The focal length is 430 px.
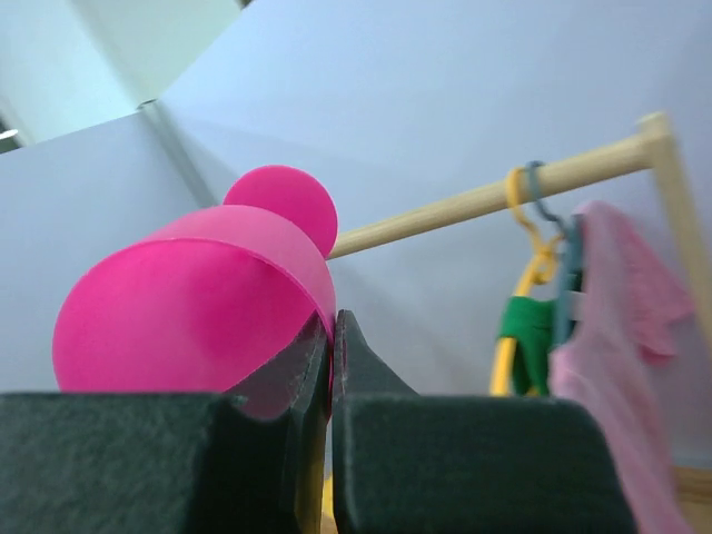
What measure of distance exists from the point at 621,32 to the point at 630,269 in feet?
0.872

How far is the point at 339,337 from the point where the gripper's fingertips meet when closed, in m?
0.034

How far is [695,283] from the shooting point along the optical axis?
0.355 meters

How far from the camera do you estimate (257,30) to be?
720 millimetres

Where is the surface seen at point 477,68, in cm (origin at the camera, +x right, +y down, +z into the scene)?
(16.6, -26.0, 57.2)

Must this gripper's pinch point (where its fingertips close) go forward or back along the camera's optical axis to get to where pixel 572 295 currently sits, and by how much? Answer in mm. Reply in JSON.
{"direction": "forward", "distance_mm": 217}

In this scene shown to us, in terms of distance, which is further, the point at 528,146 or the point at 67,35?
the point at 67,35

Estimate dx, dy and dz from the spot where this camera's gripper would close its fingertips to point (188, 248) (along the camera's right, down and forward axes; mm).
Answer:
(-57, -25, 18)

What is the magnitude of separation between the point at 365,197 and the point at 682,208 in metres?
0.498

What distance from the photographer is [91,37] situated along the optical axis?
1.959 m

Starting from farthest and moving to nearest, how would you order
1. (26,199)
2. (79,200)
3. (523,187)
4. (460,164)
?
(79,200)
(26,199)
(460,164)
(523,187)

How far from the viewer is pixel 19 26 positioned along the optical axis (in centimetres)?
219.7

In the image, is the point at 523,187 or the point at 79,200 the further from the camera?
the point at 79,200

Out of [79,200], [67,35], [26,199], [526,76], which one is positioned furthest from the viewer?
[67,35]

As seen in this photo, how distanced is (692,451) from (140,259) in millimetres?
777

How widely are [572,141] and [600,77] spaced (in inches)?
3.12

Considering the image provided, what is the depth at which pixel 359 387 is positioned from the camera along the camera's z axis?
82 millimetres

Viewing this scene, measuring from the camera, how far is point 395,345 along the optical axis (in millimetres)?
927

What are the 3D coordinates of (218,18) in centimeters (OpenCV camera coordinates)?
(-54.5, -99.9, 174.3)

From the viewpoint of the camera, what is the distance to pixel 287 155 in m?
0.813

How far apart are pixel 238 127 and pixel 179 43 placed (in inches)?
53.36

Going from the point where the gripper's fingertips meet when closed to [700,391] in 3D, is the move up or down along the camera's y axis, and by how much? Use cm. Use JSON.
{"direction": "down", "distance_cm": 15.0}

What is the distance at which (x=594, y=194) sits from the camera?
53.0 centimetres

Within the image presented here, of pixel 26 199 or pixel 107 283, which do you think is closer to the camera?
pixel 107 283

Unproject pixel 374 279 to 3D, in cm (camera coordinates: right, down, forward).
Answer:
(4.3, 3.1, 86.3)

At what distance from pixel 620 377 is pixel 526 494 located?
16.24 inches

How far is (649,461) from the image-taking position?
13.98 inches
